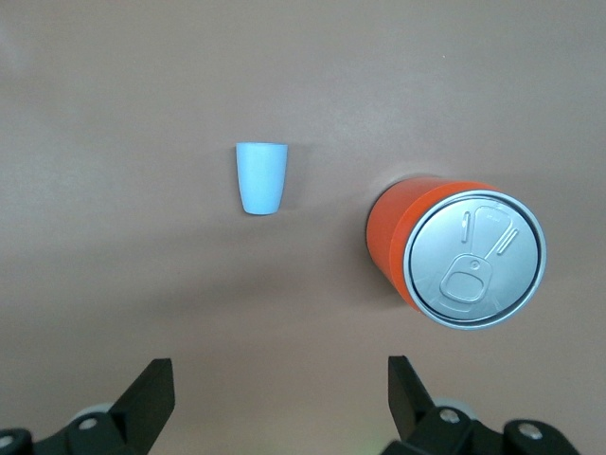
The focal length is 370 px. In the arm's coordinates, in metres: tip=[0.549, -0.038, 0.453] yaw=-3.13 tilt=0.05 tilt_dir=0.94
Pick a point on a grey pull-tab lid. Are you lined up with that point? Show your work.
Grey pull-tab lid: at (474, 253)
Where the gripper would land: (304, 222)
Gap right in the picture ≈ 0.200 m
Gap up in the picture ≈ -0.010 m
Picture right, in the arm's axes = (cos(yaw), sin(yaw)) = (cos(-3.13), sin(-3.13)) = (-1.000, -0.012)
Picture up, in the arm's axes = (-sin(yaw), cos(yaw)) = (0.012, -1.000)
Move = gap right × picture right + gap up × picture up = 0.200 × (-1.000, -0.012) + (-0.010) × (0.012, -1.000) = (-0.200, 0.008) m
New position = tip + move = (0.549, -0.038) + (-0.200, 0.008) = (0.349, -0.030) m
Length of the move = √((-0.200)² + 0.008²) = 0.200 m
Lined up (within 0.02 m)? 0.200 ≥ 0.02, so no
